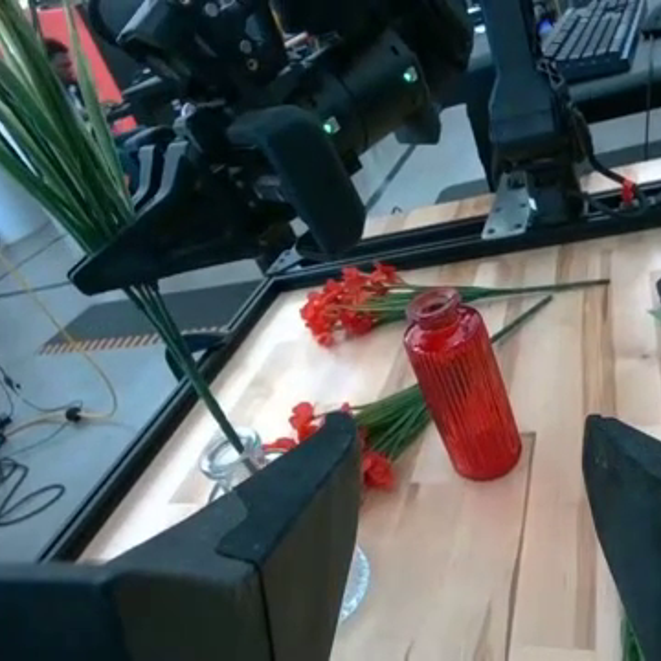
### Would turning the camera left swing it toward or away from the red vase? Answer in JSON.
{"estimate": "away from"}

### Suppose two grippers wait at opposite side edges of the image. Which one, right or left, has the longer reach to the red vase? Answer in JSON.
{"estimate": "left"}

